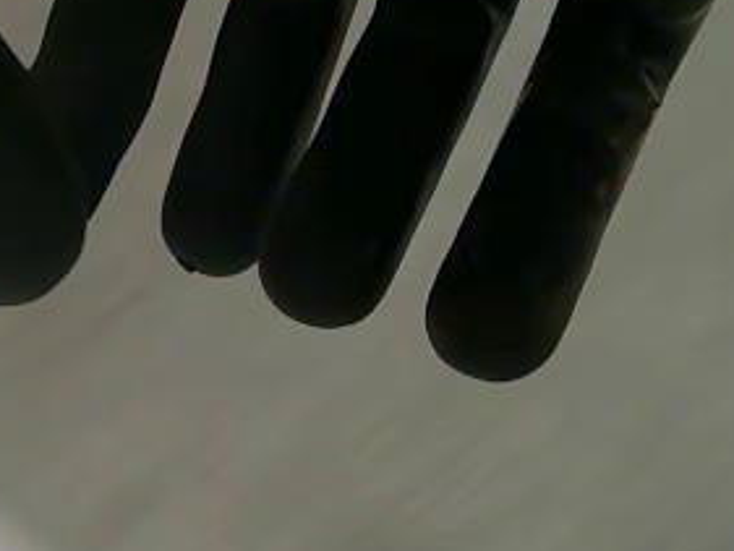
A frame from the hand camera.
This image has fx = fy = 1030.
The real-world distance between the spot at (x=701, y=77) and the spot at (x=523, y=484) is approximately 0.22 metres.
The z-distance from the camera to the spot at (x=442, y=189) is 0.57 metres.
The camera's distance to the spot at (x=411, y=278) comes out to 0.57 metres.
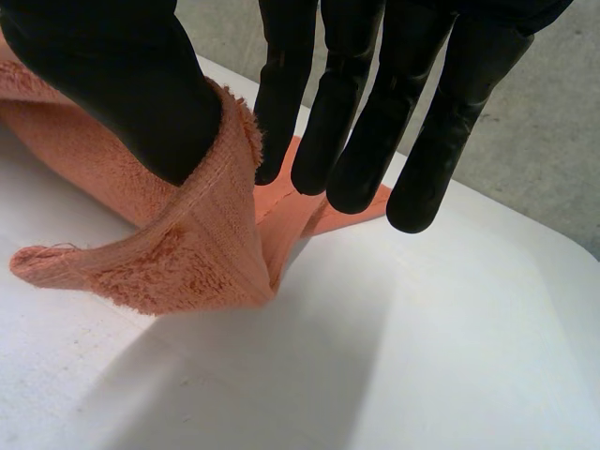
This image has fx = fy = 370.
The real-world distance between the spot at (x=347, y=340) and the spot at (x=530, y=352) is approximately 0.19 metres.
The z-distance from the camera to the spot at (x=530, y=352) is 0.32 metres.
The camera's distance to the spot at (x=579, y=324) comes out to 0.39 metres.
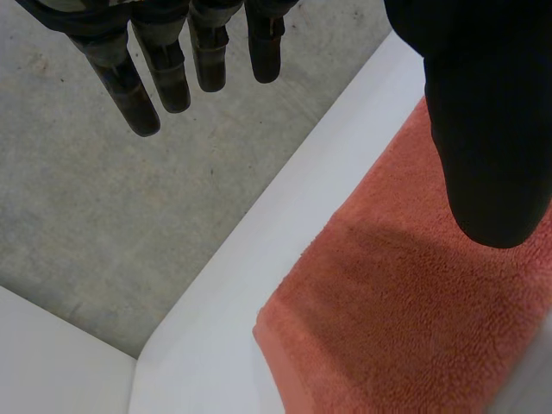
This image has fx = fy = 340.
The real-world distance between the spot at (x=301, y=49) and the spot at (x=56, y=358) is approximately 0.66 metres.
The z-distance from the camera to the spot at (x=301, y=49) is 0.64 metres.
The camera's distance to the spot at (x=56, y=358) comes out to 0.49 metres.
